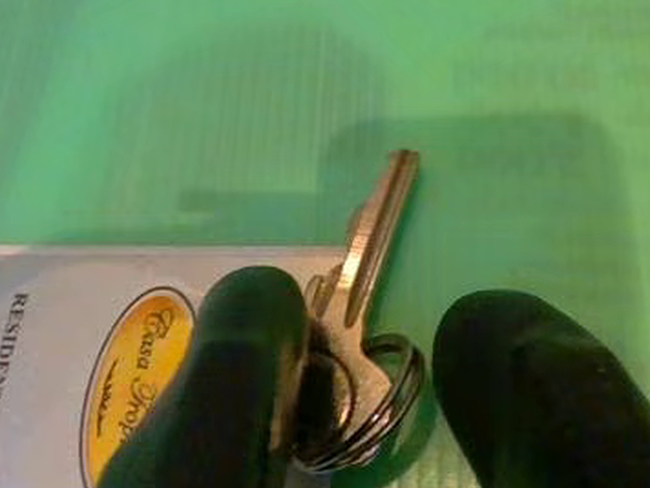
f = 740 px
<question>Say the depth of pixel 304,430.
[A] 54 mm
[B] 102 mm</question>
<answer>B</answer>
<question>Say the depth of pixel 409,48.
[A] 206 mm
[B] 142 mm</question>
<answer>B</answer>
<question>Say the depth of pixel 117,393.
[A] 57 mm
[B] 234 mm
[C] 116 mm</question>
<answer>C</answer>
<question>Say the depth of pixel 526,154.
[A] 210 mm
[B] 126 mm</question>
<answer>B</answer>
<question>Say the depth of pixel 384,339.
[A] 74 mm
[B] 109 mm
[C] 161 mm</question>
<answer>B</answer>
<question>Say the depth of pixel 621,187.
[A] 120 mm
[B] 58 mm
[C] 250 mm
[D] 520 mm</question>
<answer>A</answer>
